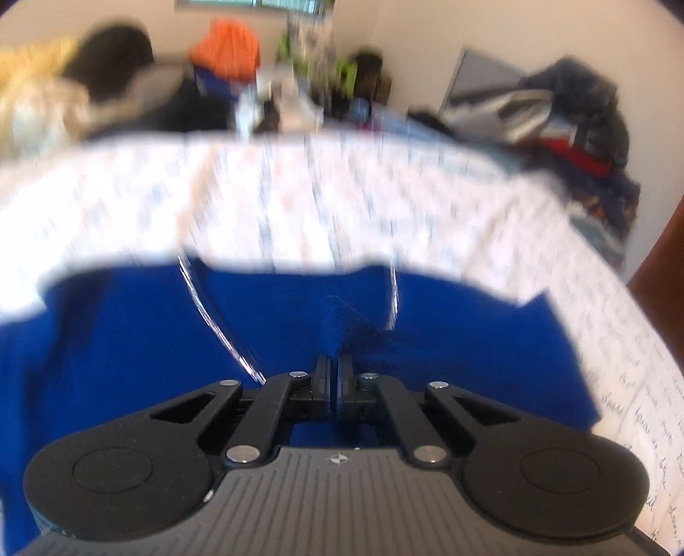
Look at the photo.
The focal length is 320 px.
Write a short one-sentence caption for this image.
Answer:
A robotic gripper handles a blue garment on a flower-patterned sheet.
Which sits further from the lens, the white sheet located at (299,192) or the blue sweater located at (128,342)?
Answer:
white sheet
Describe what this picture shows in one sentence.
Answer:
A black two-fingered gripper reaches over a dark blue garment with light stripes, spread on a white floral sheet, with blurry piles of fabric and other items behind it.
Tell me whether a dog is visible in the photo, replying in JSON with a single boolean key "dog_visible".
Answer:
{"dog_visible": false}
